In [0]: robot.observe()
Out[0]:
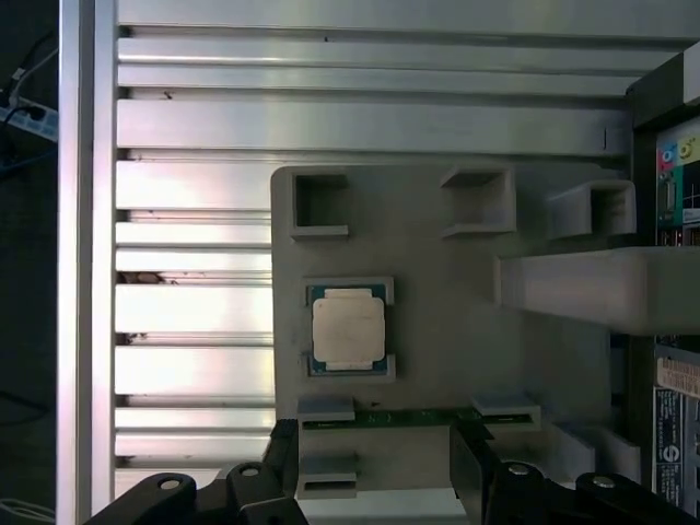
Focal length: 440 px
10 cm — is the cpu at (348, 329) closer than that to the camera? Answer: no
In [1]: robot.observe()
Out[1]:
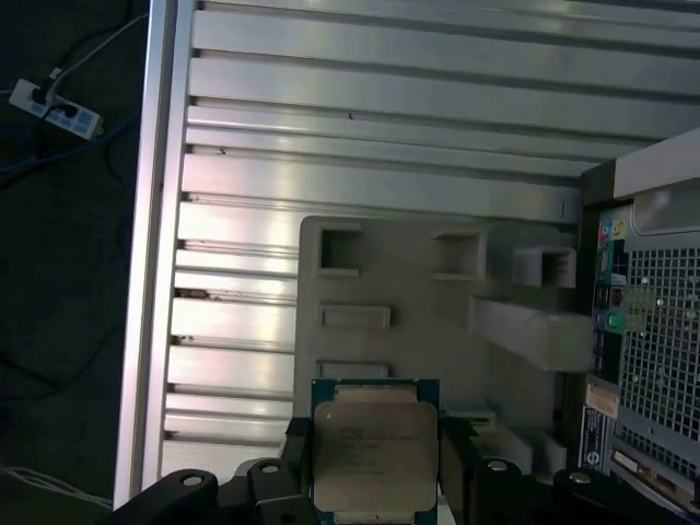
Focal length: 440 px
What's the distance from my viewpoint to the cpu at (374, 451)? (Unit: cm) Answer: 14.7 cm
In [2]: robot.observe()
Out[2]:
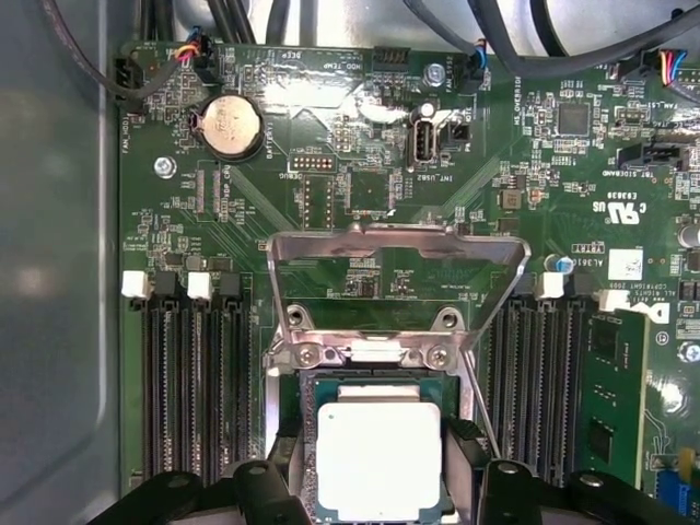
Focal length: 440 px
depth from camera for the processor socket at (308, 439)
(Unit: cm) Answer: 14.9 cm
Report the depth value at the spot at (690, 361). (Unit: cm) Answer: 16.5 cm
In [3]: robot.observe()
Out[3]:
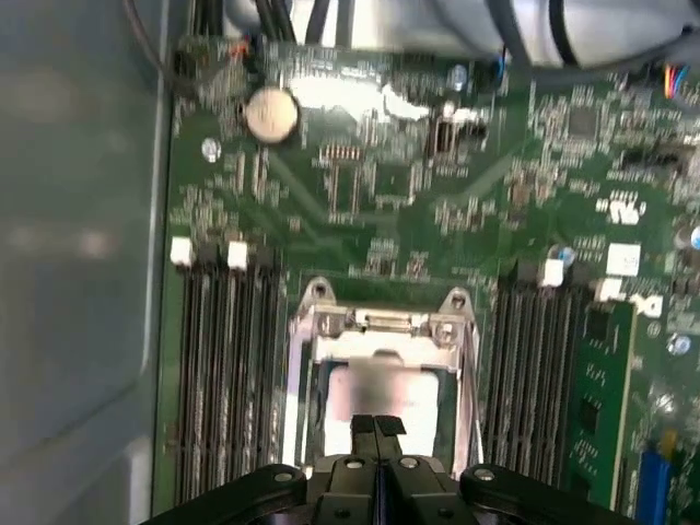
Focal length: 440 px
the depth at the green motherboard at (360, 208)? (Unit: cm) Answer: 17.5 cm
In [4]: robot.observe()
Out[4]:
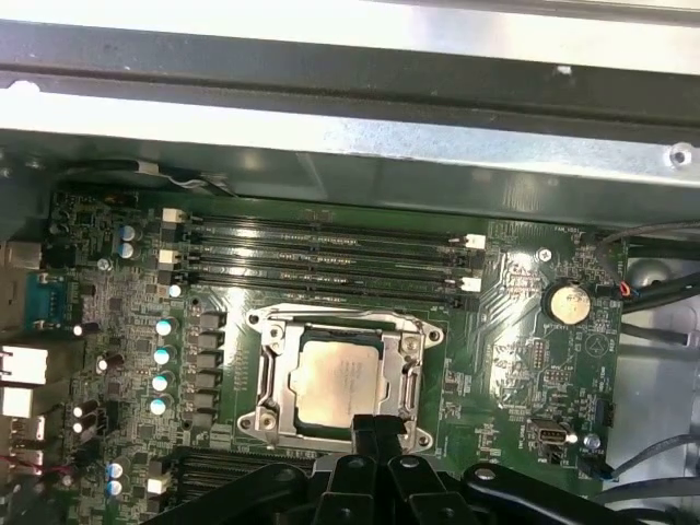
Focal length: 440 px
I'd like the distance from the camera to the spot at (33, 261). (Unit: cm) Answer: 20.7 cm
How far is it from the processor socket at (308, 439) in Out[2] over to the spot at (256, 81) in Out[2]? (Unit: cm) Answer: 12.7 cm
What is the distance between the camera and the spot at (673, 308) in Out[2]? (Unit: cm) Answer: 16.4 cm
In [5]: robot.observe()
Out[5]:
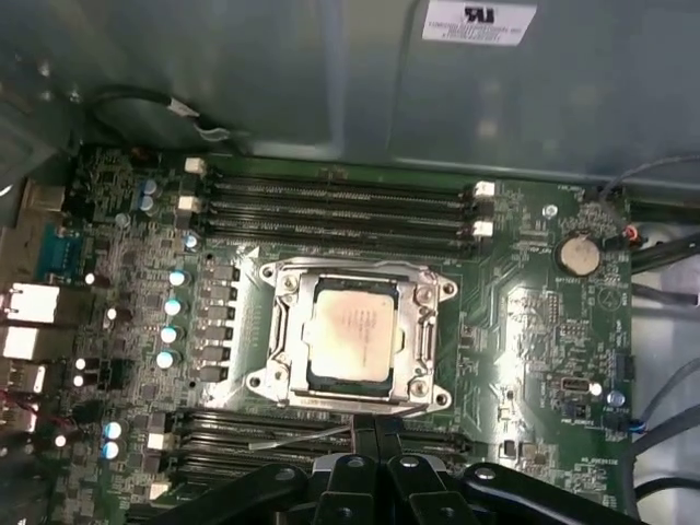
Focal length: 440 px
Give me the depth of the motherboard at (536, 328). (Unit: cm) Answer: 22.6 cm
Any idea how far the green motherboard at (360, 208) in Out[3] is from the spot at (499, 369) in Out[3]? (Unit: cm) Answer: 8.7 cm
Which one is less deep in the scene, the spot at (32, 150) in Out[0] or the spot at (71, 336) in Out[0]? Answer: the spot at (71, 336) in Out[0]
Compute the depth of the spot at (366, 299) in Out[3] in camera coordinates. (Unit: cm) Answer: 17.7 cm
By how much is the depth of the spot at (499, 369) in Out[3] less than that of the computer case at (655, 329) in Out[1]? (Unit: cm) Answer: 10.4 cm
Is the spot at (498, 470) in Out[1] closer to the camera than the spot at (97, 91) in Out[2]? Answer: yes
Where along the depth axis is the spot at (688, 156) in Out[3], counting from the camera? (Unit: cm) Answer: 17.5 cm
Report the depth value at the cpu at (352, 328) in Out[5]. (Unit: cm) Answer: 21.8 cm
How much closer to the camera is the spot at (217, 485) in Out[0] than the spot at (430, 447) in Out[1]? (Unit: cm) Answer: 4.0 cm
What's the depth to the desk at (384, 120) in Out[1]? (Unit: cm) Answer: 36.1 cm
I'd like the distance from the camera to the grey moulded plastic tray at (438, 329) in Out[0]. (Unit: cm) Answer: 27.5 cm
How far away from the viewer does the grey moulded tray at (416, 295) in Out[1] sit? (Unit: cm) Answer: 35.4 cm
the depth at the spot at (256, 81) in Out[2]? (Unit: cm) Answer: 15.4 cm
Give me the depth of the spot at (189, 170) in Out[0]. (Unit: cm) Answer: 27.7 cm
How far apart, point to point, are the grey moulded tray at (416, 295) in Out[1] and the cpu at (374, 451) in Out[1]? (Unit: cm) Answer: 21.6 cm
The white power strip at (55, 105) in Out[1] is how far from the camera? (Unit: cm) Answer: 111.4 cm
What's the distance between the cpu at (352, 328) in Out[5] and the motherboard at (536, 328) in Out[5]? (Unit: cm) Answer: 9.6 cm
